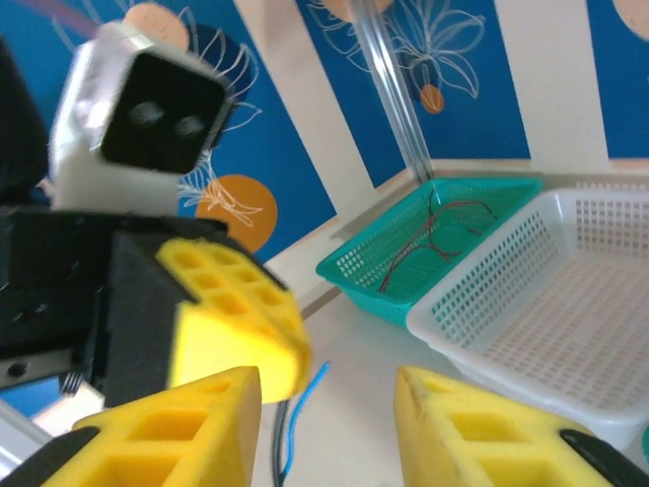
From the lens, pixel 29,166 is about 0.18 m away.
Seen from the camera, of pixel 320,306 and pixel 32,304 the further one is pixel 320,306.
In camera coordinates, pixel 480,423 has a depth of 0.07 m.
Taking depth into account, pixel 29,166 and pixel 573,39 are 0.63 m apart.
When pixel 630,99 and pixel 534,78 are compared by distance to the camera, the closer is pixel 630,99.
From the viewpoint of this photo, pixel 573,39 is 0.53 m away.
